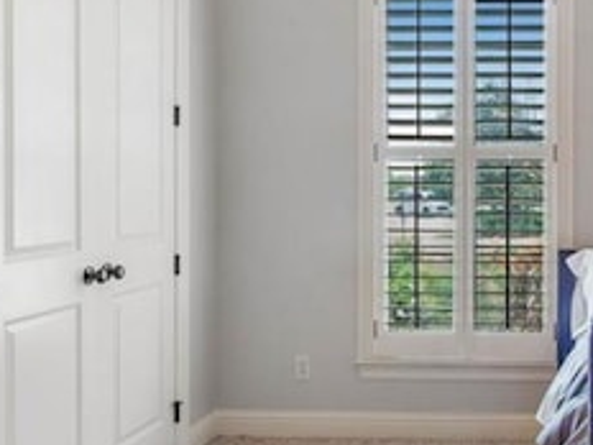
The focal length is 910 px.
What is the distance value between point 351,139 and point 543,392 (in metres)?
1.45

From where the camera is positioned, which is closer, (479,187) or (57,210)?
(57,210)

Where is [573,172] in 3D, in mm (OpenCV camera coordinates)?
(1232, -222, 3932)

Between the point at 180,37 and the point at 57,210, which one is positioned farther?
the point at 180,37

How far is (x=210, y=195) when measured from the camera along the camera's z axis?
4.34 metres

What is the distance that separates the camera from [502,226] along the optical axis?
160 inches

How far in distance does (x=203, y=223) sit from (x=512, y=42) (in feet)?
5.27

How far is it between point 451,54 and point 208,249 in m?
1.41

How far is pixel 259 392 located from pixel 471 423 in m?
0.99

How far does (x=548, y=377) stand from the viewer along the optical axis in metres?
4.04

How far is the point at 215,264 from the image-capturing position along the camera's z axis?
438 centimetres

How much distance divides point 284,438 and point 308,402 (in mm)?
187

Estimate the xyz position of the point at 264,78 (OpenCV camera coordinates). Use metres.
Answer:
(-0.13, -0.66, 4.30)

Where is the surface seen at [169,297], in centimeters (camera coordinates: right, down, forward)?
(-49, 30, 395)

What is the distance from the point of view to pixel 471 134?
13.3ft

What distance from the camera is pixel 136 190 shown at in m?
3.64

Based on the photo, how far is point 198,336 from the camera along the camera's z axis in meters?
4.23

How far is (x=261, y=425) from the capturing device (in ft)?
14.3

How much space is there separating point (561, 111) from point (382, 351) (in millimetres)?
1365

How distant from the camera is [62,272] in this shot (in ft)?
10.4
